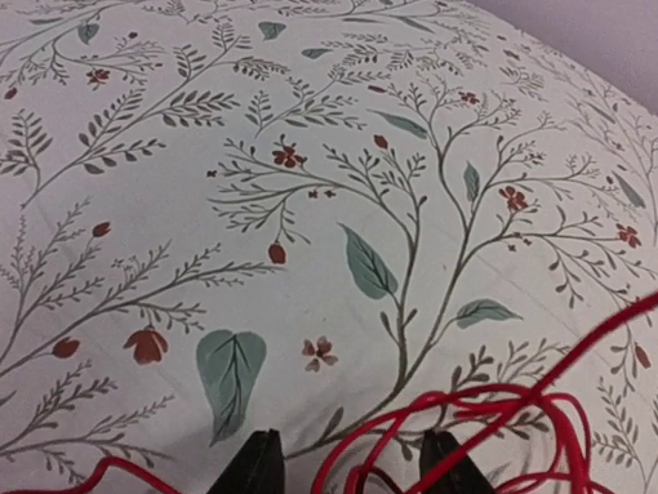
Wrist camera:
distance camera point column 49, row 35
A rough figure will do. Write numbers in words. Twenty-one centimetres
Estimate the extra distance from the camera to point column 345, row 133 compared with point column 156, row 415. A rough figure will do. Write numbers in words. Nine centimetres
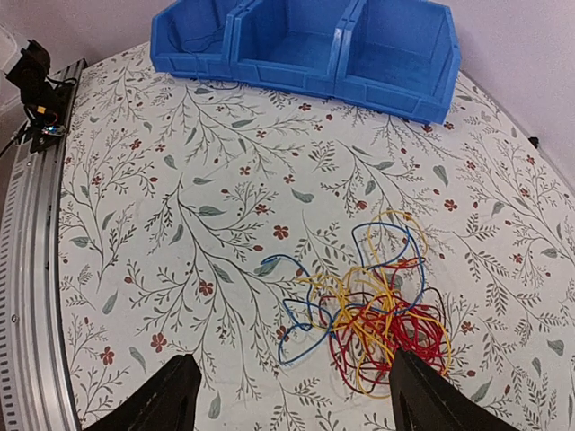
distance camera point column 404, row 280
A rough figure will do. Write numbers in words. Twenty-nine centimetres
Estimate the extra distance from the camera to point column 142, row 250 compared with point column 143, row 346. A rough figure will do. Write numbers in words. Five centimetres
